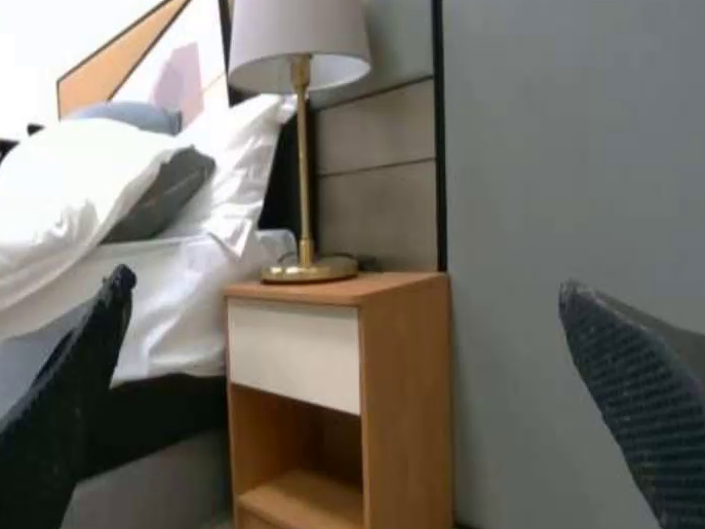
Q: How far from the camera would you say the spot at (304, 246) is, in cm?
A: 113.0 cm
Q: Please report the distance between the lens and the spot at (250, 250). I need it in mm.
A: 1179 mm
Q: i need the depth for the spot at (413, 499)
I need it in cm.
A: 96.5 cm
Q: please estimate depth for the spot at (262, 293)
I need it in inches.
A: 38.7 in
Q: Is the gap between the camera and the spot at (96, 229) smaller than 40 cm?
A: nope
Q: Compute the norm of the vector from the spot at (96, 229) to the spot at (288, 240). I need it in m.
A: 0.521 m
